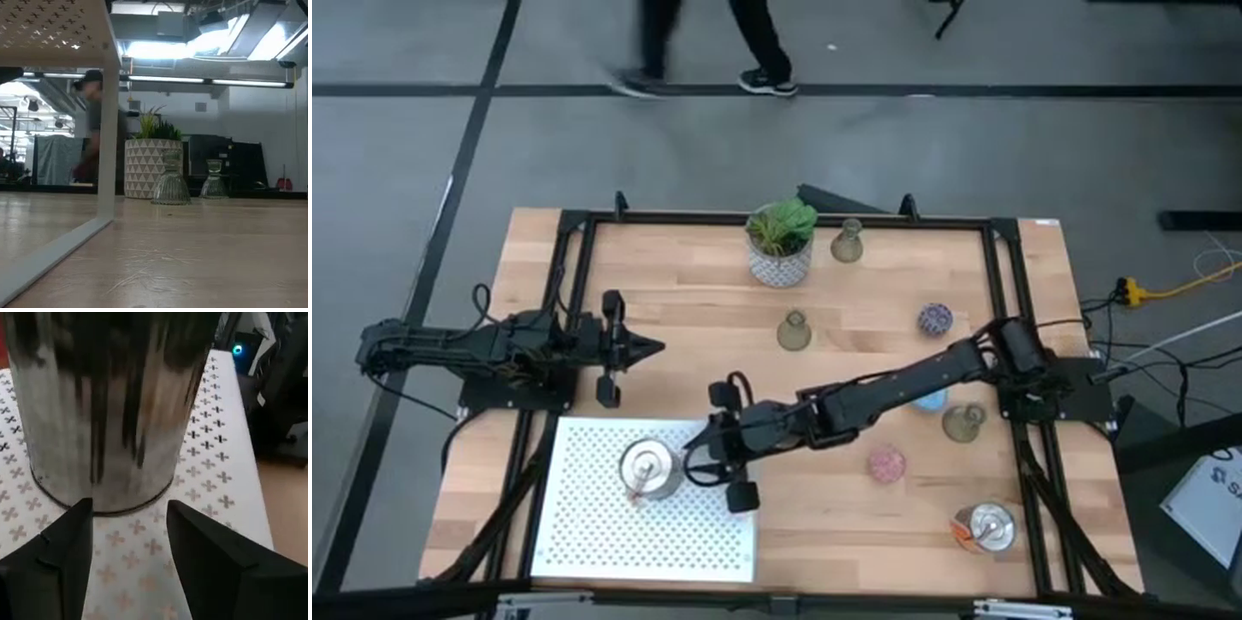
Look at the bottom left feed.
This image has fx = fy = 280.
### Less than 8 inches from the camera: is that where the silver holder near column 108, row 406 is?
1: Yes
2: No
1

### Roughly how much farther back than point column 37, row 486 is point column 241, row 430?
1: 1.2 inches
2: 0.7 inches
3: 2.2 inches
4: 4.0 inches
3

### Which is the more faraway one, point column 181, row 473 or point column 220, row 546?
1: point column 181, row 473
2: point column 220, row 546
1

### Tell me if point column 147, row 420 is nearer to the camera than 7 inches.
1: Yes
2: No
1

